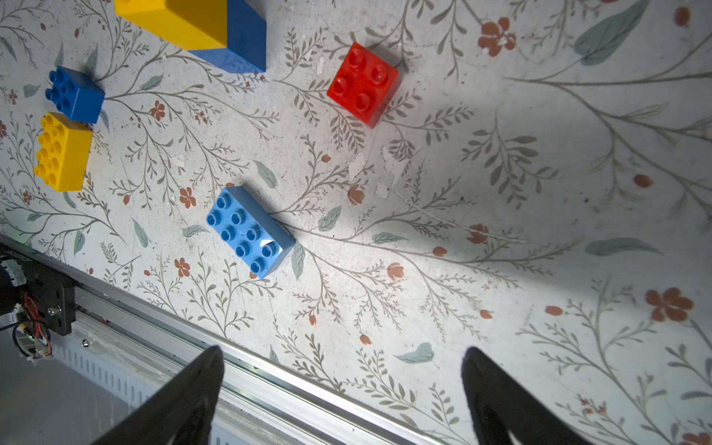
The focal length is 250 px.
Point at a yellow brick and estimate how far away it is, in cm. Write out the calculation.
Pixel: (65, 141)
Edges: (54, 189), (68, 119)
Apparent size = √((68 - 54)² + (189 - 119)²) = 71 px
True size ≈ 6.7 cm
Distance from the camera = focal length · true size / apparent size = 250 · 6.7 / 71 = 23.6 cm
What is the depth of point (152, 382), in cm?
26.7
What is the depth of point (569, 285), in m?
0.146
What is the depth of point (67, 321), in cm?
29.3
